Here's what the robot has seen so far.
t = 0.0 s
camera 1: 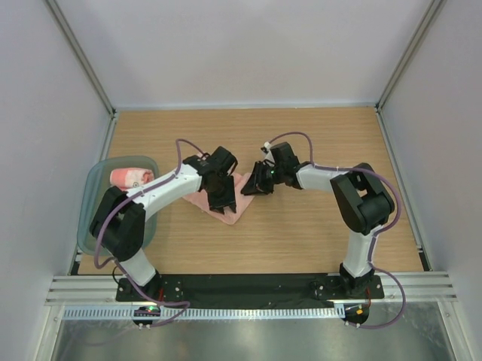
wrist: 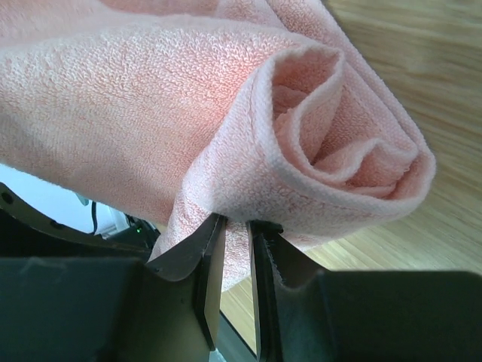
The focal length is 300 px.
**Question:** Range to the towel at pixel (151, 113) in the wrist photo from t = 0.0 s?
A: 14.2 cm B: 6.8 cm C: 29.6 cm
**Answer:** A: 14.2 cm

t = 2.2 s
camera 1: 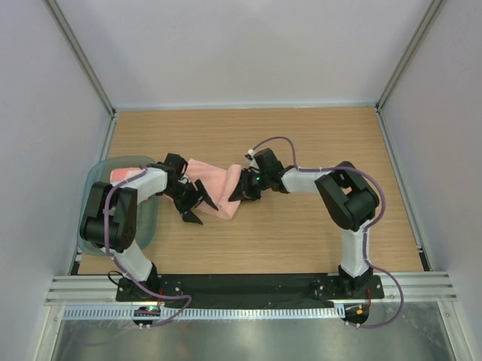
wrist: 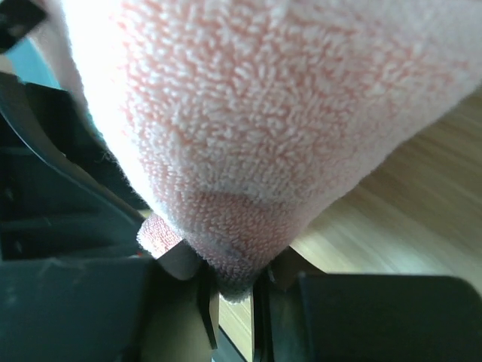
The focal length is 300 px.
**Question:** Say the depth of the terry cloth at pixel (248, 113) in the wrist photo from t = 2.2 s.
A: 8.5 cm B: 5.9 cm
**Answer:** B: 5.9 cm

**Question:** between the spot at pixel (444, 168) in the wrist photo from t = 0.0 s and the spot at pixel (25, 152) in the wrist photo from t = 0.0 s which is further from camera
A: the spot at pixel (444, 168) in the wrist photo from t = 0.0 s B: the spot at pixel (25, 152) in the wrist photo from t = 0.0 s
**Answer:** B: the spot at pixel (25, 152) in the wrist photo from t = 0.0 s

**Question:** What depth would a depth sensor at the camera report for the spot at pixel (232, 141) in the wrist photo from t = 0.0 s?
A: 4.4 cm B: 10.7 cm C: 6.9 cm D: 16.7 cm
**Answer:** B: 10.7 cm

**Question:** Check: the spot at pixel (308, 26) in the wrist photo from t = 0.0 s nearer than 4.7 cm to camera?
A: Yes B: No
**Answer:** B: No

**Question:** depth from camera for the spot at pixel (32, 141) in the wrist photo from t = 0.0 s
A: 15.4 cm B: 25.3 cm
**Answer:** A: 15.4 cm

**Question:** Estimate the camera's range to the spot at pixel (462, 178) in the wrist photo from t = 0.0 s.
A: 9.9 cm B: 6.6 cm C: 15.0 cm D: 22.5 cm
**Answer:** A: 9.9 cm

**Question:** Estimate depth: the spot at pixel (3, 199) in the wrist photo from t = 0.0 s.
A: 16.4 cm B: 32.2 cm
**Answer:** A: 16.4 cm

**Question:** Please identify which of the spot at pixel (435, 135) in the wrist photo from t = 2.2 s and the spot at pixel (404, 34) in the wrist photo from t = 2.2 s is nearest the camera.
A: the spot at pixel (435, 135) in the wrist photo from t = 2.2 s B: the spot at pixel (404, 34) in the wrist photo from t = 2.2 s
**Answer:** B: the spot at pixel (404, 34) in the wrist photo from t = 2.2 s

